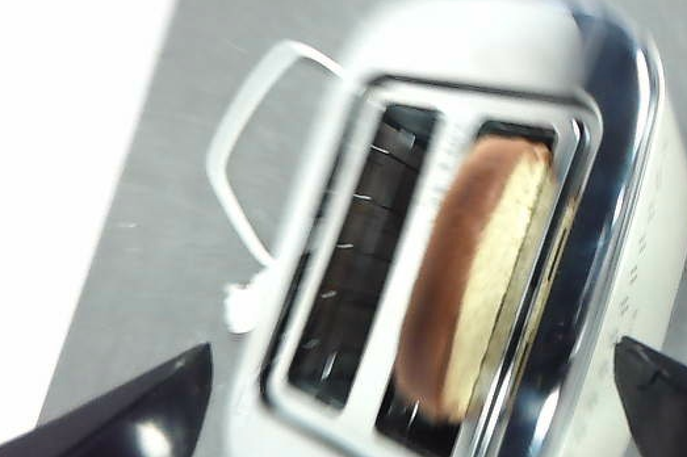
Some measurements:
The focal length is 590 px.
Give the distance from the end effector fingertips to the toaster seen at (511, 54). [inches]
6.4
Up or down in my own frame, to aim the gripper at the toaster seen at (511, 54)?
up
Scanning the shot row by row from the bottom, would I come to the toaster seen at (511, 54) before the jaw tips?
no
